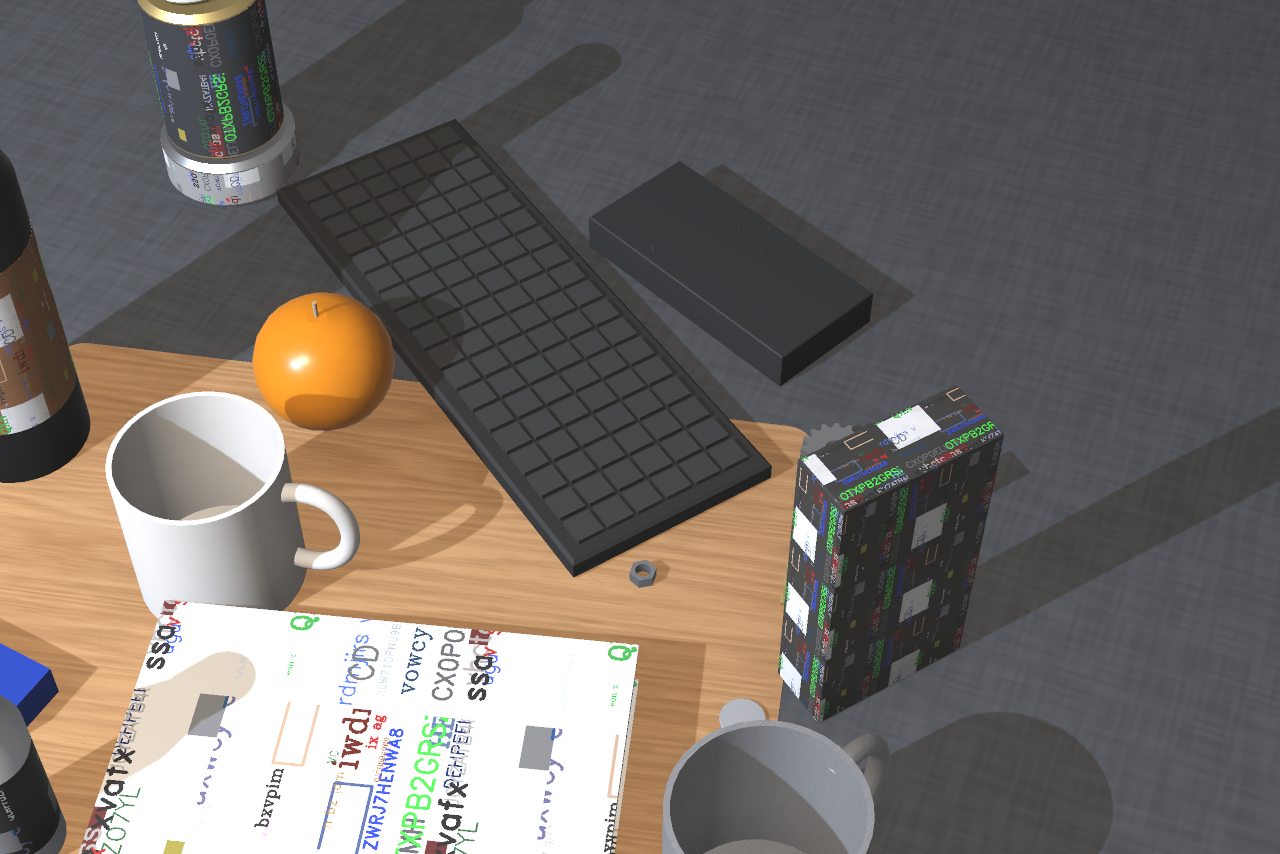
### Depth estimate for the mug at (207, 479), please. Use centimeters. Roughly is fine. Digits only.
108

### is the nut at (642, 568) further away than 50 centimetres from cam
Yes

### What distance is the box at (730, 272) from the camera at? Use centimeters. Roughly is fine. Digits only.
119

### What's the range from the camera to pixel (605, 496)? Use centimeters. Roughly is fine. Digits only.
108

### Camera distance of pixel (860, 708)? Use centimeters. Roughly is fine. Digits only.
101

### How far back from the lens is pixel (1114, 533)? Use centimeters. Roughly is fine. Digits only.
109

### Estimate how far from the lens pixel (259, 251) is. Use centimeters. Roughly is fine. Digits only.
124

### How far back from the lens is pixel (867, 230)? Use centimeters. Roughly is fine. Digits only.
125

